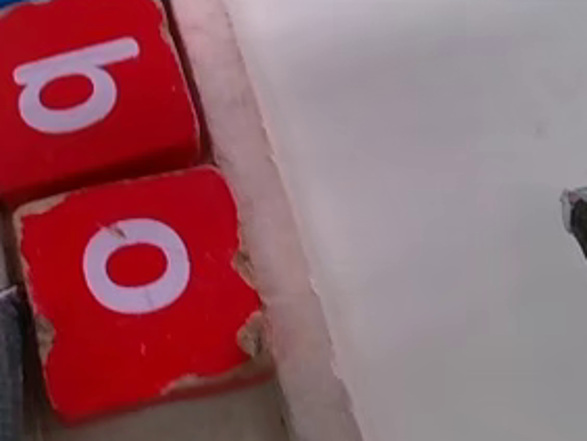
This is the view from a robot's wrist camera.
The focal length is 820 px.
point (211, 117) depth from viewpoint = 12.9 cm
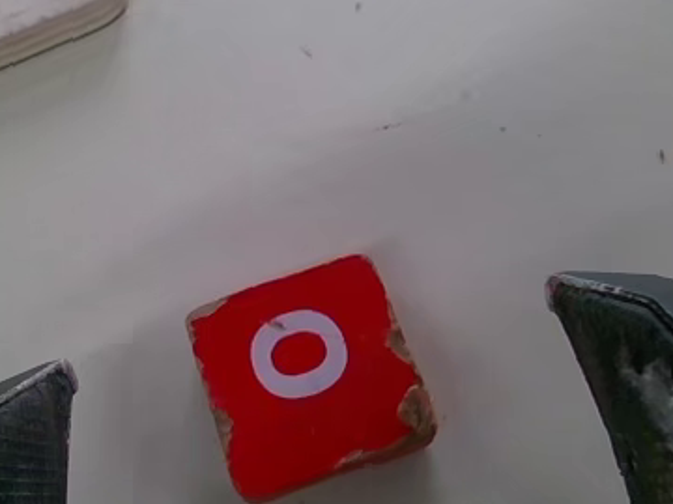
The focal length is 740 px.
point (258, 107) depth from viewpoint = 14.6 cm
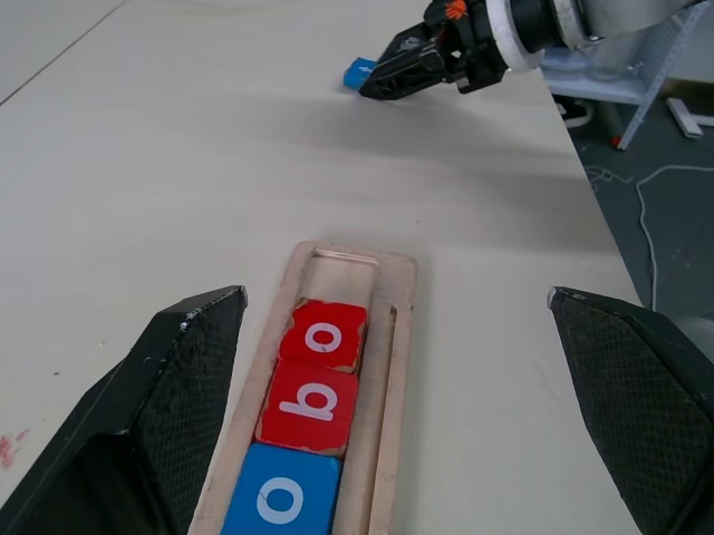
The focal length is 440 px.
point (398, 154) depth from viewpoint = 27.4 cm
